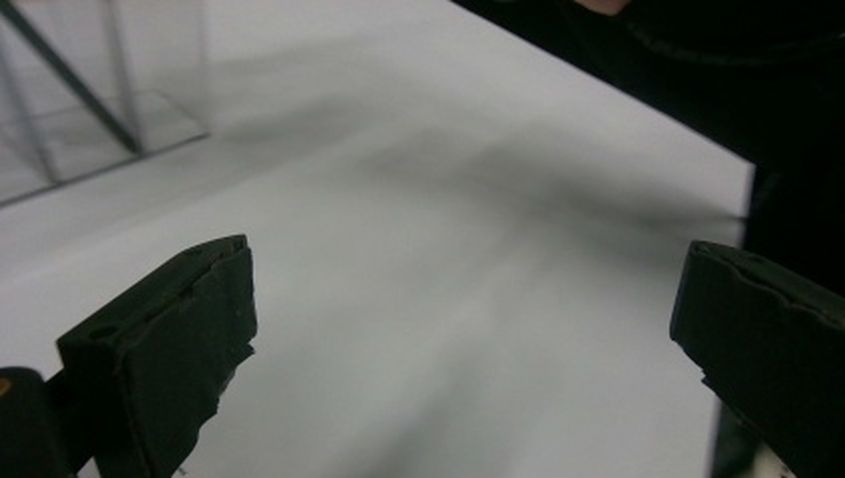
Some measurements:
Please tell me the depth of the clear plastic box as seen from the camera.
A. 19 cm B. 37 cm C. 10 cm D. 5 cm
A.
